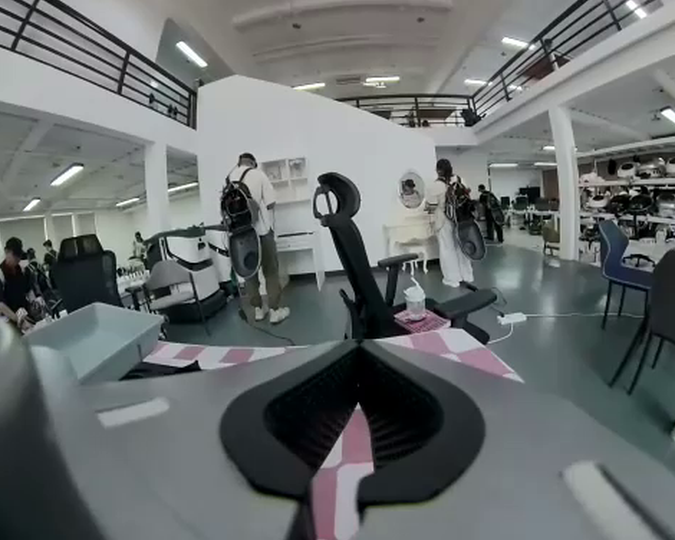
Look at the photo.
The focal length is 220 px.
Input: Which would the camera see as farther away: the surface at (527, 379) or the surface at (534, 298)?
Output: The surface at (534, 298)
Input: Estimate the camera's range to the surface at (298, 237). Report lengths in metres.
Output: 3.10 m
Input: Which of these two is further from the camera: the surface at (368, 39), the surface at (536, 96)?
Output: The surface at (368, 39)
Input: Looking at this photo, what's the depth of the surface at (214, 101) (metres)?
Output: 2.87 m
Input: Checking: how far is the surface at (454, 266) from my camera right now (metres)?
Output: 2.44 m
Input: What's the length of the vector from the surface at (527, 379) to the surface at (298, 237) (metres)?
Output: 2.96 m
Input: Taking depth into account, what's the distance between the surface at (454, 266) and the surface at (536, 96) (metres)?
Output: 3.03 m
